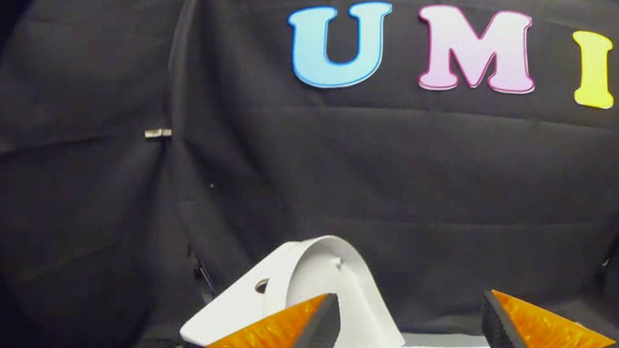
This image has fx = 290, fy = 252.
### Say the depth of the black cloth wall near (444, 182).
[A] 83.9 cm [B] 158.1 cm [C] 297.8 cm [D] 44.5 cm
A

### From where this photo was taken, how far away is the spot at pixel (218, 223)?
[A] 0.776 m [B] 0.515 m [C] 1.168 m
C

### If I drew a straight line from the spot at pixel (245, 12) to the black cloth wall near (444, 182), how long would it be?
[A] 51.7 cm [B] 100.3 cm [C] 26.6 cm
B

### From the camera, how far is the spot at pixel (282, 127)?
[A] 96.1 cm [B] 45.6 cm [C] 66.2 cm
A

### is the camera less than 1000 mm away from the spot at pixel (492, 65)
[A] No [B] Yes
B

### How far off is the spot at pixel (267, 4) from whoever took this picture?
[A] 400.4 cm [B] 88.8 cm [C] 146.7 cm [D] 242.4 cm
B

